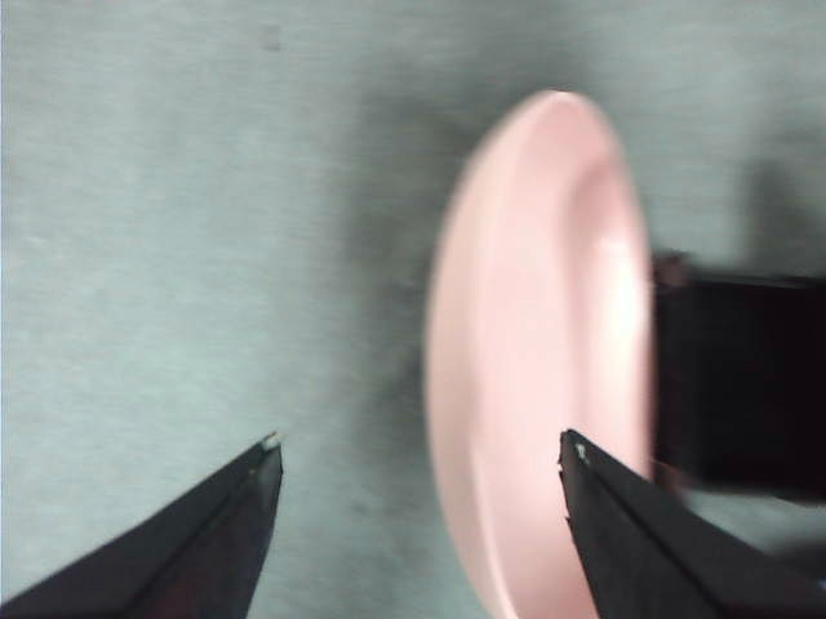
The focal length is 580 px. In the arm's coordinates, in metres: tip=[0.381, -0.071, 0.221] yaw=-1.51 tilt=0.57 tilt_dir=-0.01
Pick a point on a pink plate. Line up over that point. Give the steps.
Pink plate: at (540, 312)
Where the gripper would land: (408, 441)
Gap right in the picture: about 0.055 m
Gap up in the picture: about 0.056 m
Picture right, in the arm's axes = (cos(yaw), sin(yaw)) = (cos(-1.51), sin(-1.51)) = (0.061, -0.998)
Picture up, in the arm's axes = (-sin(yaw), cos(yaw)) = (0.998, 0.061)
Move = gap right * picture right + gap up * picture up = 0.055 * (0.061, -0.998) + 0.056 * (0.998, 0.061) = (0.059, -0.051) m
Goal = tip + move = (0.381, -0.071) + (0.059, -0.051) = (0.440, -0.122) m
Distance to move = sqrt(0.059^2 + (-0.051)^2) = 0.078 m
Already lined up (within 0.02 m)? 0.078 >= 0.02, so no
